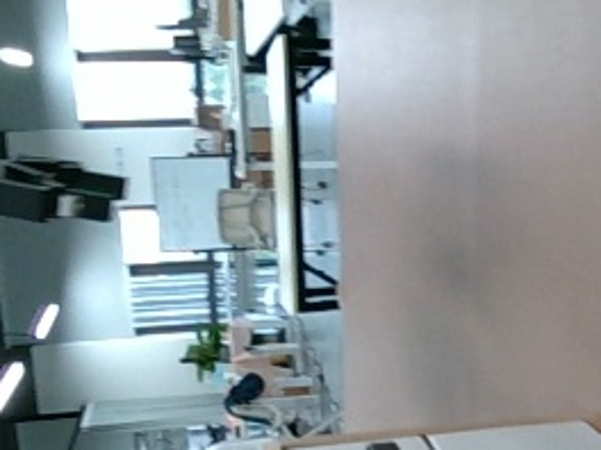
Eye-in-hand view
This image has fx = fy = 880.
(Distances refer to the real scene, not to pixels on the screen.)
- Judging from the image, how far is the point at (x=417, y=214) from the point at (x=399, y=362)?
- Approximately 8.5 inches.
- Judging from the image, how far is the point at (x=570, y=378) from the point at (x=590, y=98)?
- Approximately 7.1 inches.
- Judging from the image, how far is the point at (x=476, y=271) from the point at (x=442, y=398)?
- Approximately 7.5 inches.
